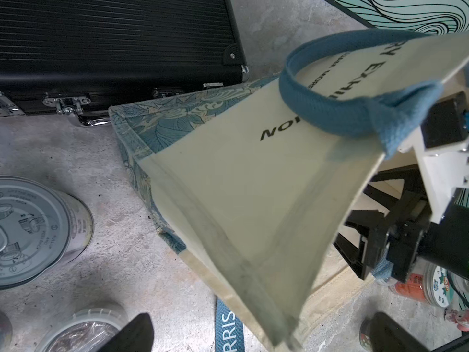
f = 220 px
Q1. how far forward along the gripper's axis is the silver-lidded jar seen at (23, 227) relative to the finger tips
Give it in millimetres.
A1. About 68 millimetres

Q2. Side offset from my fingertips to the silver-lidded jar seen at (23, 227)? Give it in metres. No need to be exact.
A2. Left 0.17 metres

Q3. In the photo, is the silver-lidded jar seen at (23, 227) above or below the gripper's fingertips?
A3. Above

